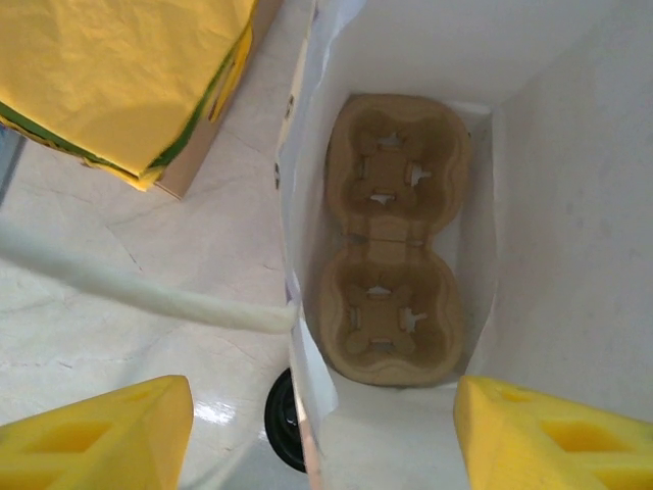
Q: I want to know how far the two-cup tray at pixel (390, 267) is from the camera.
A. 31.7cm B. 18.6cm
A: A
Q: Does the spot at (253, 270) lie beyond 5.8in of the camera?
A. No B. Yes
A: B
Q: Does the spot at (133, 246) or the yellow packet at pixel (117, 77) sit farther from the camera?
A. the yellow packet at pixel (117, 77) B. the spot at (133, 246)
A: B
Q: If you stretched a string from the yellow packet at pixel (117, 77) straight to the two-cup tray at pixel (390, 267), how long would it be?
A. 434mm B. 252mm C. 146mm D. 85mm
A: B
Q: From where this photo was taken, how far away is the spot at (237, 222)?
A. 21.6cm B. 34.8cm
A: B
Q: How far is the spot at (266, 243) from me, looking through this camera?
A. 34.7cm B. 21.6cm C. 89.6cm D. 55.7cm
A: A
